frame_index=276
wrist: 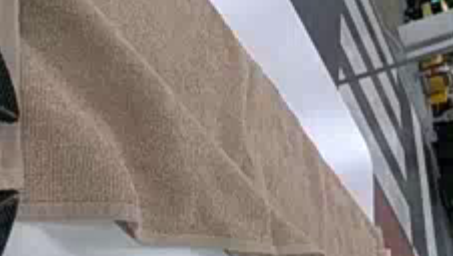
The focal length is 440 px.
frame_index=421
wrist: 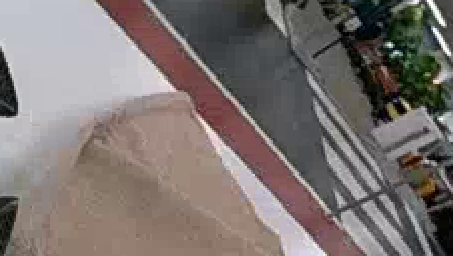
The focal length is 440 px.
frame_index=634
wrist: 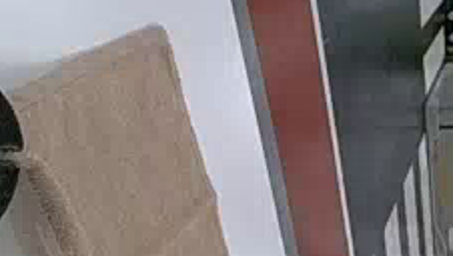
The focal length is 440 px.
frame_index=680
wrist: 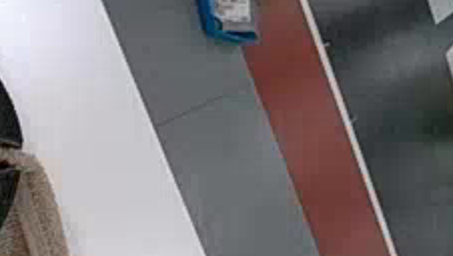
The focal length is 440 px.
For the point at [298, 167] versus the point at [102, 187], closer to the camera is the point at [102, 187].
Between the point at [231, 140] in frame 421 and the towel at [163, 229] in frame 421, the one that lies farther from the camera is the point at [231, 140] in frame 421.
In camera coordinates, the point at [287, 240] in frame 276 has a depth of 39.8 centimetres.
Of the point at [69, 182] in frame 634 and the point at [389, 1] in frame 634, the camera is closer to the point at [69, 182] in frame 634.
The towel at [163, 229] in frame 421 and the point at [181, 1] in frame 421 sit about 343.5 centimetres from each other.
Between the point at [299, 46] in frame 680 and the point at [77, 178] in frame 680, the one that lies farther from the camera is the point at [299, 46] in frame 680.
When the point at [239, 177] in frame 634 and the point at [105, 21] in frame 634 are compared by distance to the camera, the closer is the point at [105, 21] in frame 634.
